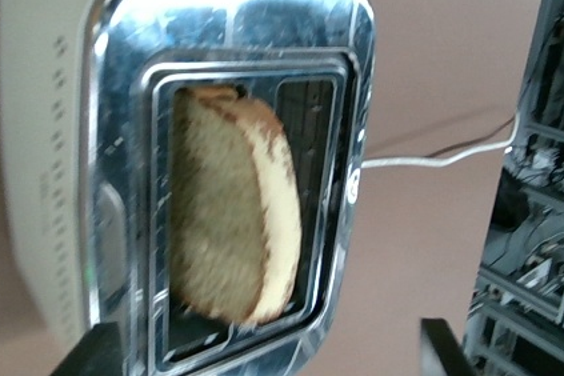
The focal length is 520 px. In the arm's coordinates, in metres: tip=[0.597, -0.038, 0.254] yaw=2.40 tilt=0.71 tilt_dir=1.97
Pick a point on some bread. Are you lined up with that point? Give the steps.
Bread: at (236, 234)
Spot straight below the gripper: (166, 229)
Offset right in the image ≈ 0.023 m
Offset up in the image ≈ -0.001 m
Image right, in the arm's axes = (cos(yaw), sin(yaw)) = (cos(2.40), sin(2.40)) = (-0.737, 0.675)
Image up, in the arm's axes = (-sin(yaw), cos(yaw)) = (-0.675, -0.737)
Move = offset right * image right + offset up * image up = 0.023 * (-0.737, 0.675) + (-0.001) * (-0.675, -0.737) = (-0.016, 0.016) m
Target = tip + move = (0.597, -0.038) + (-0.016, 0.016) = (0.581, -0.022) m
Length of the move = sqrt((-0.016)^2 + 0.016^2) = 0.023 m
Lined up (within 0.02 m)? 0.023 >= 0.02, so no
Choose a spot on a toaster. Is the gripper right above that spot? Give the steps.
Toaster: at (114, 22)
Spot straight below the gripper: (166, 229)
Offset right in the image ≈ -0.009 m
Offset up in the image ≈ 0.088 m
Image right, in the arm's axes = (cos(yaw), sin(yaw)) = (cos(2.40), sin(2.40)) = (-0.737, 0.675)
Image up, in the arm's axes = (-sin(yaw), cos(yaw)) = (-0.675, -0.737)
Move = offset right * image right + offset up * image up = -0.009 * (-0.737, 0.675) + 0.088 * (-0.675, -0.737) = (-0.053, -0.071) m
Target = tip + move = (0.597, -0.038) + (-0.053, -0.071) = (0.544, -0.109) m
Length of the move = sqrt((-0.053)^2 + (-0.071)^2) = 0.089 m
Lined up (within 0.02 m)? 0.089 >= 0.02, so no
